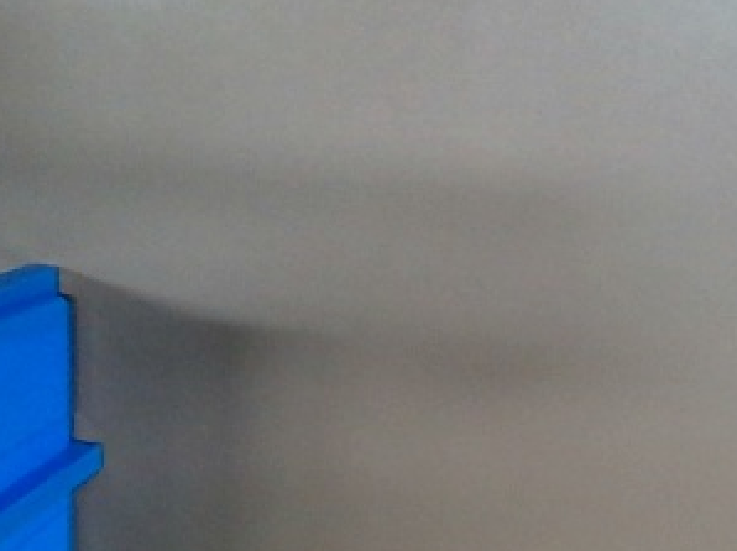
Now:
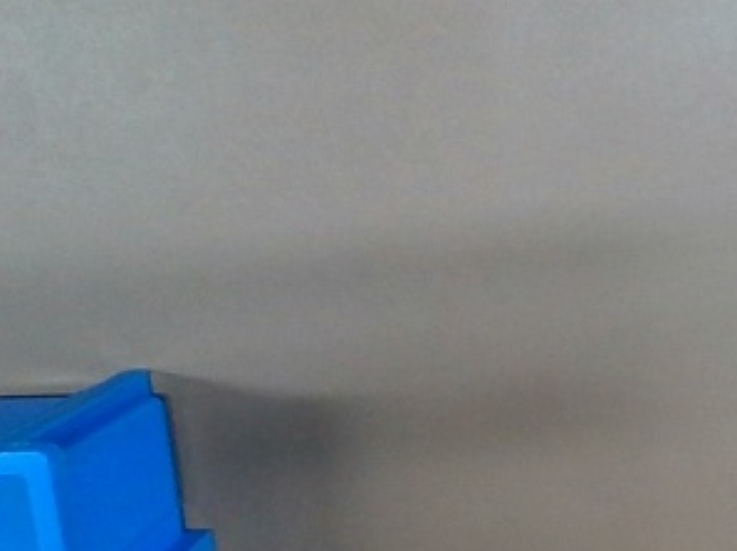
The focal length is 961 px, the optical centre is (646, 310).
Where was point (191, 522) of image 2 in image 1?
[81, 433]
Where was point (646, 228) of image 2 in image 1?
[605, 207]
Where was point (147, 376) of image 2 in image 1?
[55, 274]
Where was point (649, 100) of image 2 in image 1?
[630, 76]
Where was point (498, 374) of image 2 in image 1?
[428, 330]
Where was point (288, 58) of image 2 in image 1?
out of view
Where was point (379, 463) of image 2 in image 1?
[290, 401]
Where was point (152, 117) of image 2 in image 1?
[101, 0]
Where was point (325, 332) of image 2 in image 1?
[254, 258]
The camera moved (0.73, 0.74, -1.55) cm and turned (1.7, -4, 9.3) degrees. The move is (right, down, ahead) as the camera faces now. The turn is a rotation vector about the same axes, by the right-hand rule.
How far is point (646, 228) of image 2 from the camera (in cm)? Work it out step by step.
In image 1: (605, 207)
Lens distortion: small
Corrected for the turn = (605, 207) rotated by (-1.7, 4, -9.3) degrees = (658, 238)
Parallax in x = 658 - 646 = 12 px
Pixels from centre = 658 - 646 = 12 px
Depth = (focal length * move right - pixels from centre * move ahead) / parallax = (961 * 0.73 - 12 * (-1.55)) / 12 = (701.53 - (-18.6)) / 12 = 720.13 / 12 = 60.0 cm
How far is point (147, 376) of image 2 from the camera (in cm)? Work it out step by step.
In image 1: (55, 274)
Lens distortion: too large to triangulate
Depth by eye ~ 63.1 cm
